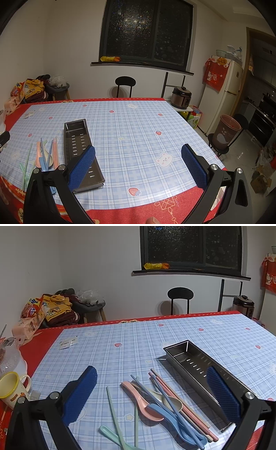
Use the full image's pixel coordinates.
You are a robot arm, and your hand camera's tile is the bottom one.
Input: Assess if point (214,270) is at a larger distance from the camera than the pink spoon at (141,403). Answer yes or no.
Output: yes
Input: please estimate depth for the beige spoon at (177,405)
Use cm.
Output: 25.4
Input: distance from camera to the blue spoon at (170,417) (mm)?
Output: 228
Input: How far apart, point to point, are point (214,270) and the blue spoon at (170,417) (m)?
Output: 1.687
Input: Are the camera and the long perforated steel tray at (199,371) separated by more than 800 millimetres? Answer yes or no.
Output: no
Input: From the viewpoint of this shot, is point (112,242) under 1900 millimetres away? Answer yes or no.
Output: yes
